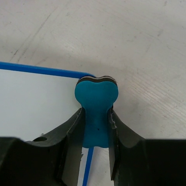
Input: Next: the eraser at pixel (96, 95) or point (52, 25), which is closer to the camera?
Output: eraser at pixel (96, 95)
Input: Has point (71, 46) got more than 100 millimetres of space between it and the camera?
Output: Yes
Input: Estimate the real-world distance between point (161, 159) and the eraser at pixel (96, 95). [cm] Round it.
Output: 10
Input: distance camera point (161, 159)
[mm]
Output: 31
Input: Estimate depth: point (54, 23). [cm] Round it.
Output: 26
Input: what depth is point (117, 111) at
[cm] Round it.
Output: 22
